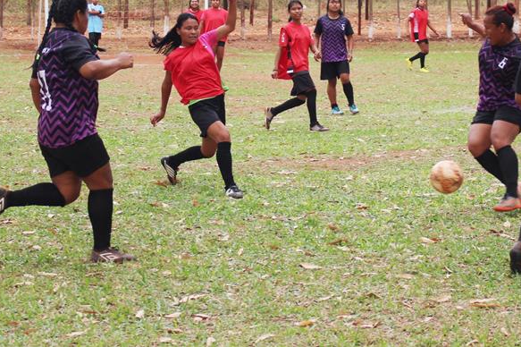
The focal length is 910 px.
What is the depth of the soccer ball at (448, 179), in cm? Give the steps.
Edges: (428, 177), (463, 177)
Actual span ≈ 26.4 cm
Span in pixels = 463 - 428 = 35 px
Depth = focal length * actual span / span in pixels = 910 * 26.4 / 35 = 686.4 cm
